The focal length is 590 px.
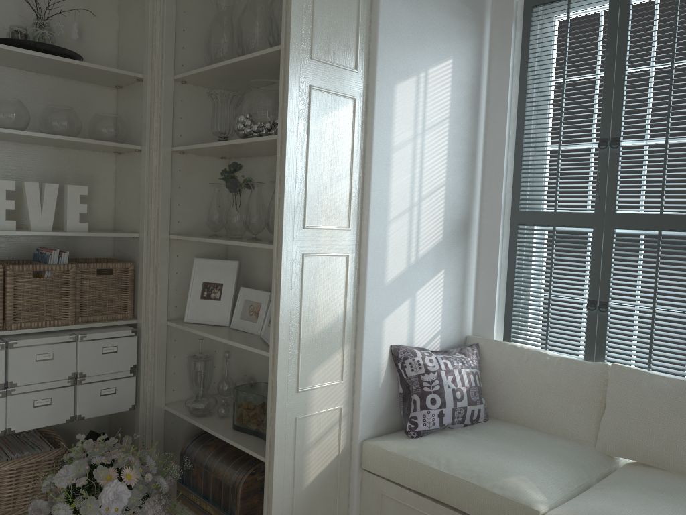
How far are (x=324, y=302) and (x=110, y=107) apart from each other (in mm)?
1603

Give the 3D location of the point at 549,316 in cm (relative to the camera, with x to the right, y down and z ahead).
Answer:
(92, 26, 264)

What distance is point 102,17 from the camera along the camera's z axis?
9.59 feet

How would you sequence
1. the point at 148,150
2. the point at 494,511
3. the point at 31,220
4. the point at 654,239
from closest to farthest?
the point at 494,511, the point at 654,239, the point at 31,220, the point at 148,150

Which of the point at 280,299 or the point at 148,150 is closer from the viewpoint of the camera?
the point at 280,299

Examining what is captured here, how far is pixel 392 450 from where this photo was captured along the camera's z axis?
2315mm

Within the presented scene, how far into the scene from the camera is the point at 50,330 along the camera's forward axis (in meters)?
2.55

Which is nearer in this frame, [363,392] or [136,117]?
[363,392]

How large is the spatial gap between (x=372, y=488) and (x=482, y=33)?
6.87ft

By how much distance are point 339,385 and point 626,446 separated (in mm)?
1113

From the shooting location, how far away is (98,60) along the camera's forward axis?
293cm

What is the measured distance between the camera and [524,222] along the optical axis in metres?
2.71

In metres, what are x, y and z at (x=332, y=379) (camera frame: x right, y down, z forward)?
(-0.04, 0.48, 2.33)

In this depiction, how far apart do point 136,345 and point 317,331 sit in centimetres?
99

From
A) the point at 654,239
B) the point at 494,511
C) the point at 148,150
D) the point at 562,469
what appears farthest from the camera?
the point at 148,150

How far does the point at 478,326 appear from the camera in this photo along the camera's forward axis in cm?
292

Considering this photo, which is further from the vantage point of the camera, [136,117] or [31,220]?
[136,117]

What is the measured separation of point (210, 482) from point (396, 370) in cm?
92

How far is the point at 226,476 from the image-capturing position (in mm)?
2438

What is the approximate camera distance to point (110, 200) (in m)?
3.02

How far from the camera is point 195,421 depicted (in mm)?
2642

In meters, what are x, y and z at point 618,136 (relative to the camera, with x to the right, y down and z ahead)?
(1.12, -0.49, 2.41)

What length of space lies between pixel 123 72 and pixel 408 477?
6.95ft
